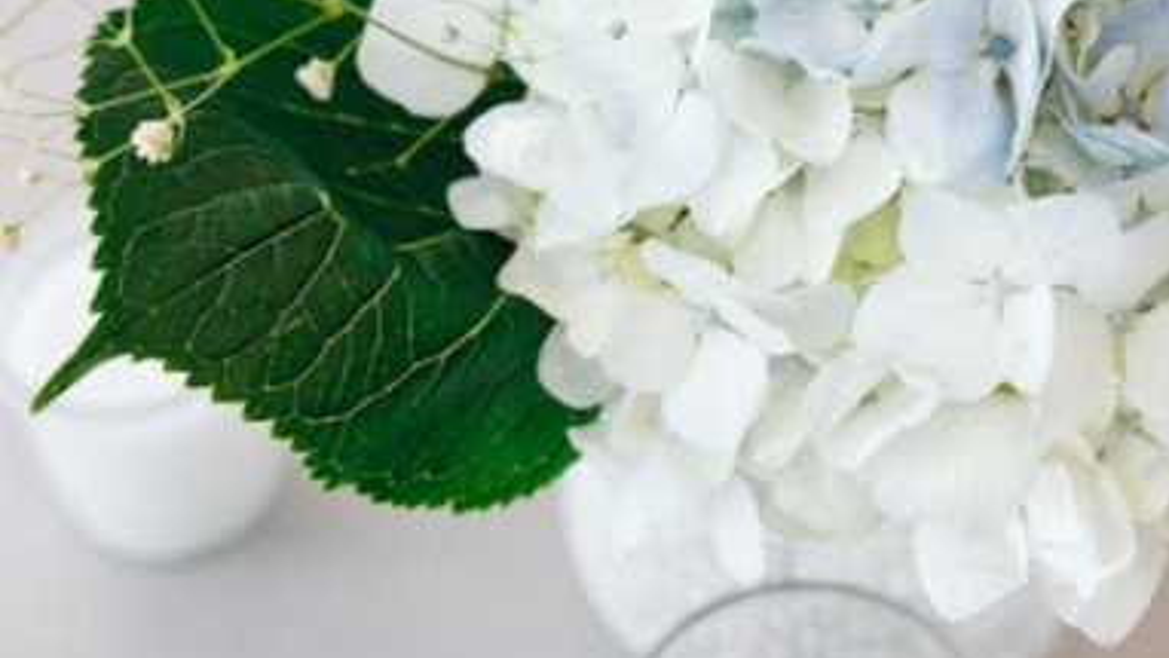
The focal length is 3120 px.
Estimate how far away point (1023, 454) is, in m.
0.472
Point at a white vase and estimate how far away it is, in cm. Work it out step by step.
Position in the image: (702, 583)
Edge pixels: (567, 540), (1057, 638)
Apparent size = √((1057 - 567)² + (638 - 540)²) = 500 px
True size ≈ 11.0 cm
Distance from the camera = focal length × true size / apparent size = 3120 × 11.0 / 500 = 68.6 cm
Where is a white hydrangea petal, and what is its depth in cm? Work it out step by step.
Position in the image: (959, 466)
Edge pixels: (876, 494), (1035, 445)
Apparent size = √((1035 - 876)² + (494 - 445)²) = 166 px
True size ≈ 2.5 cm
Distance from the camera = focal length × true size / apparent size = 3120 × 2.5 / 166 = 47.0 cm
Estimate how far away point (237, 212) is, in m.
0.476
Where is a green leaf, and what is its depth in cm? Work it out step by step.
Position in the image: (307, 255)
Edge pixels: (117, 16), (509, 500)
Apparent size = √((509 - 117)² + (500 - 16)²) = 623 px
True size ≈ 9.7 cm
Distance from the camera = focal length × true size / apparent size = 3120 × 9.7 / 623 = 48.6 cm
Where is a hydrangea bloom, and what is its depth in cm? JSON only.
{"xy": [950, 47], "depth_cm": 45.4}
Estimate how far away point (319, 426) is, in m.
0.482
